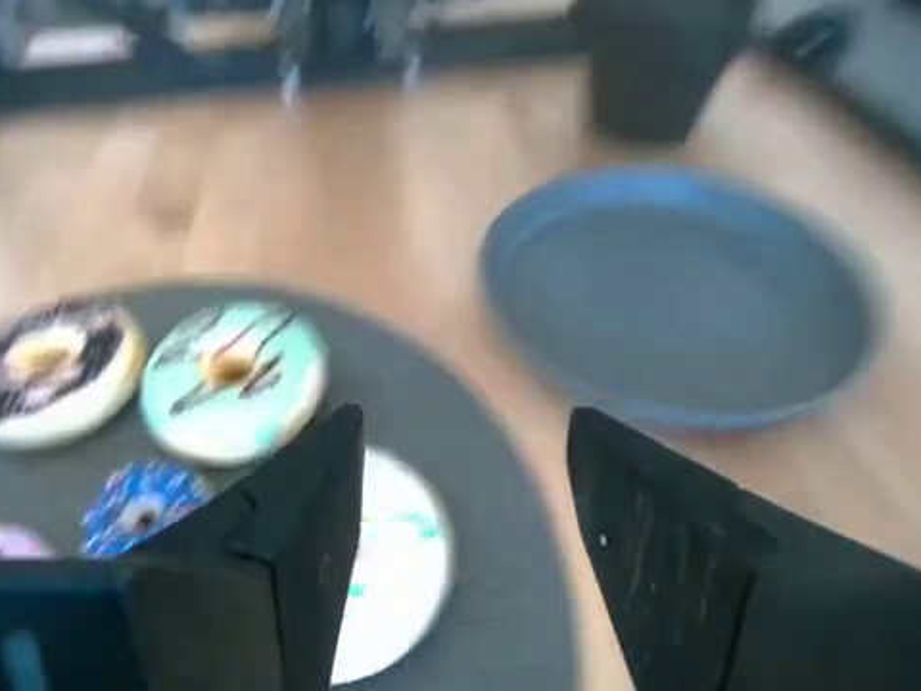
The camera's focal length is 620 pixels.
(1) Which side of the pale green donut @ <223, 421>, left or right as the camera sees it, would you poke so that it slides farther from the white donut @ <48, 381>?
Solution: left
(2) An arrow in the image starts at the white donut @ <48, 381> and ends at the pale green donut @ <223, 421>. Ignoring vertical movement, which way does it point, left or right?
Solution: right
